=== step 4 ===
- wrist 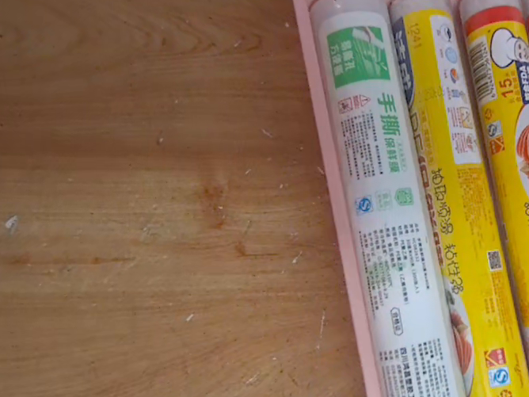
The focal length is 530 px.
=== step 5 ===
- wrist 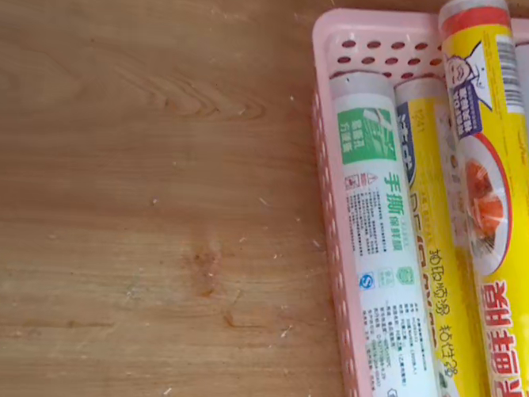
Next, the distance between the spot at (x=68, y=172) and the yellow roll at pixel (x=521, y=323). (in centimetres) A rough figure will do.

approximately 26 cm

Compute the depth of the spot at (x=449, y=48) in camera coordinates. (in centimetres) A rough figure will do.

approximately 28 cm

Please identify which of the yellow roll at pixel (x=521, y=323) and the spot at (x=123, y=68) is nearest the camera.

the yellow roll at pixel (x=521, y=323)

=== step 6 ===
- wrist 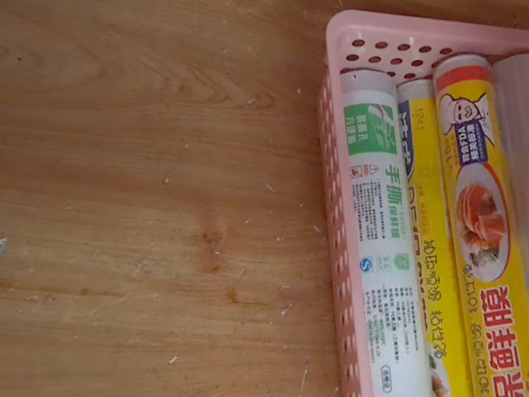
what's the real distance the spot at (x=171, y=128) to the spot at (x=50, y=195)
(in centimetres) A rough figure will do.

approximately 7 cm

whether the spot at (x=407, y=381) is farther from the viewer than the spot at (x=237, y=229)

nope

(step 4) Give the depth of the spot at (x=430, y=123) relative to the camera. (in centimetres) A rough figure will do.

approximately 30 cm

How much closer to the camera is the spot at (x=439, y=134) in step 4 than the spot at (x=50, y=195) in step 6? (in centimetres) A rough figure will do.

5 cm

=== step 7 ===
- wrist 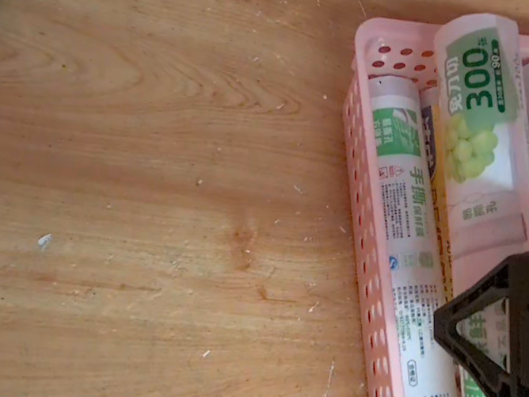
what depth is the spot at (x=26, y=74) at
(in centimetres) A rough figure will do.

approximately 38 cm

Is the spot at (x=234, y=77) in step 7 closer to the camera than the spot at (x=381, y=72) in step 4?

nope

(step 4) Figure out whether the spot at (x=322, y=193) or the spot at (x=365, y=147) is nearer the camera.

the spot at (x=365, y=147)

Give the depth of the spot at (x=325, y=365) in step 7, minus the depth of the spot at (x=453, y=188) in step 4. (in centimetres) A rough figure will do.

4 cm

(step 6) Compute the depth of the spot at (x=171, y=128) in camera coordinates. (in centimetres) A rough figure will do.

approximately 37 cm

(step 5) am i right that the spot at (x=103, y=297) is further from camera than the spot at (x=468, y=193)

yep

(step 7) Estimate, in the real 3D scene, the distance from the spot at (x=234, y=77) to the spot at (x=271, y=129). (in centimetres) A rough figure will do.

approximately 4 cm

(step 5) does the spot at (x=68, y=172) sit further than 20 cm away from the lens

yep

